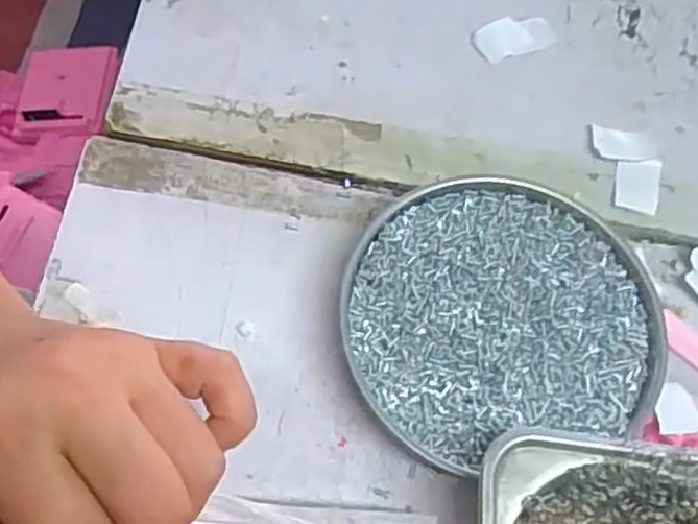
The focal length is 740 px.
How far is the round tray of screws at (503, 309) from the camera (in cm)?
32.6
